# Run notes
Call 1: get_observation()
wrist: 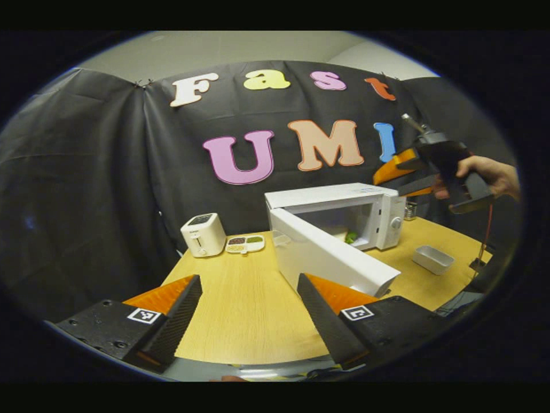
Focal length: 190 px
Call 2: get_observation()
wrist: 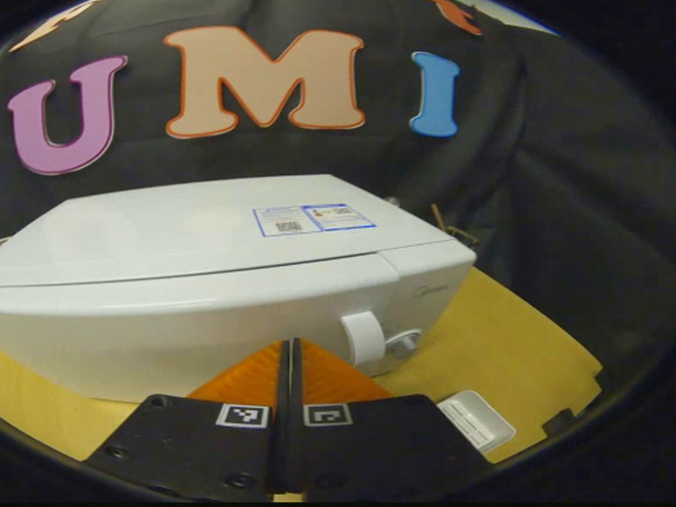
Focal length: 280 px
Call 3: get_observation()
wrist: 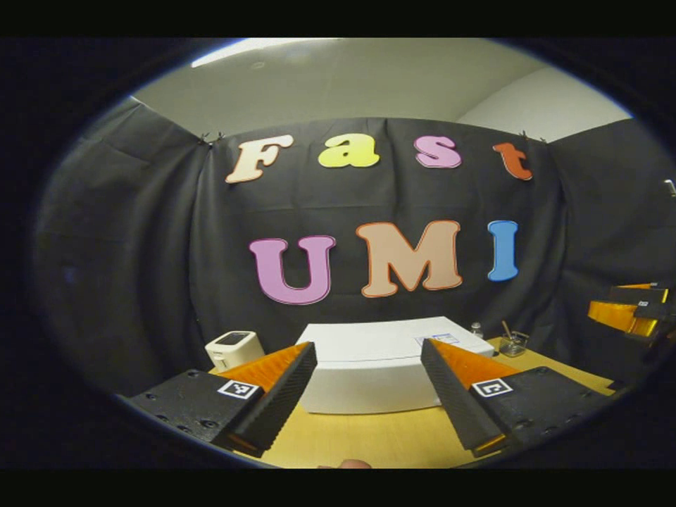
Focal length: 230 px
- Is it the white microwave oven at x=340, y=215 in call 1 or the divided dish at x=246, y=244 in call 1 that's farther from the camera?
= divided dish
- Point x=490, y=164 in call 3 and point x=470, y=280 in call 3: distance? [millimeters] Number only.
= 605
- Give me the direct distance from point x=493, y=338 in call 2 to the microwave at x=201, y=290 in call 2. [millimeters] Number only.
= 473
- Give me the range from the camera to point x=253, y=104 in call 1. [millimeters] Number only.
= 720
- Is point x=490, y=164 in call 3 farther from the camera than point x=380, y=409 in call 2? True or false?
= true
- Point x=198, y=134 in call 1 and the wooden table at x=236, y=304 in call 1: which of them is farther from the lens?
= point x=198, y=134 in call 1
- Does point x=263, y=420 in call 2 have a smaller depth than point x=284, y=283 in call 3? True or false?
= true
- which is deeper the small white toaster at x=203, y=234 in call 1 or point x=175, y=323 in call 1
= small white toaster at x=203, y=234 in call 1
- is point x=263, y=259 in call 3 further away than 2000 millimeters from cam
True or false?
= false
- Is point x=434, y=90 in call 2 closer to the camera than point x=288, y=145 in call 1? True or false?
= true
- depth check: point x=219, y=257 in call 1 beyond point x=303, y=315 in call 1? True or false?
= true
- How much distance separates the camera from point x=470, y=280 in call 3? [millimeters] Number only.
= 730
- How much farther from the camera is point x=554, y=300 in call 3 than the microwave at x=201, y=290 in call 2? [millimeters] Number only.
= 532
